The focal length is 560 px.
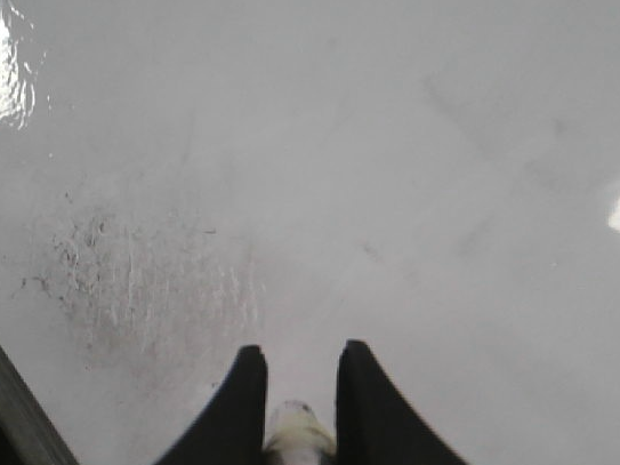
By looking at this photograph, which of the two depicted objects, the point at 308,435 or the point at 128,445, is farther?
the point at 128,445

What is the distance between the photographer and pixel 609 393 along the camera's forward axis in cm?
20.6

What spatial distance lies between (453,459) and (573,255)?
179 mm

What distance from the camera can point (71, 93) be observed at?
0.363 meters

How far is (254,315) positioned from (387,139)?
0.107 metres

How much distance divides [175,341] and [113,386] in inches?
1.46

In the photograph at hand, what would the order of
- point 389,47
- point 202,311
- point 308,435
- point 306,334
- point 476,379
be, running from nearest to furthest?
point 308,435, point 476,379, point 306,334, point 202,311, point 389,47

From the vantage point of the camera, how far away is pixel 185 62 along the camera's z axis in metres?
0.341

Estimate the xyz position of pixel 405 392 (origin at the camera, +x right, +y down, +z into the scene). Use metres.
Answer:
(0.039, 0.065, 0.228)

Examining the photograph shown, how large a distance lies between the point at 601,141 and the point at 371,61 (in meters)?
0.118

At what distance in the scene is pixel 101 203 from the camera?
1.046 feet

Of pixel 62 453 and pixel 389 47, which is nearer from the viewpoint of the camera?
pixel 62 453

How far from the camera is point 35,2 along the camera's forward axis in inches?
16.32

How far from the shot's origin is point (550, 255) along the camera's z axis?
231 mm

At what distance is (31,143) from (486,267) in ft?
0.946

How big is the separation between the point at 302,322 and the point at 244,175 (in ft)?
0.290

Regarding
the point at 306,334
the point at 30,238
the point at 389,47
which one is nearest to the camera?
the point at 306,334

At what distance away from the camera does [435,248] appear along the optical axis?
24.7 centimetres

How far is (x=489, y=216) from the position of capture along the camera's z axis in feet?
0.805

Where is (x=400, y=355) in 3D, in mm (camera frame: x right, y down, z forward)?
(38, 51, 234)

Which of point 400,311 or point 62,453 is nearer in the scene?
point 400,311

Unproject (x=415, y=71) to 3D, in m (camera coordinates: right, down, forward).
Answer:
(0.053, -0.082, 0.285)

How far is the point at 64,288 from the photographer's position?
0.994ft
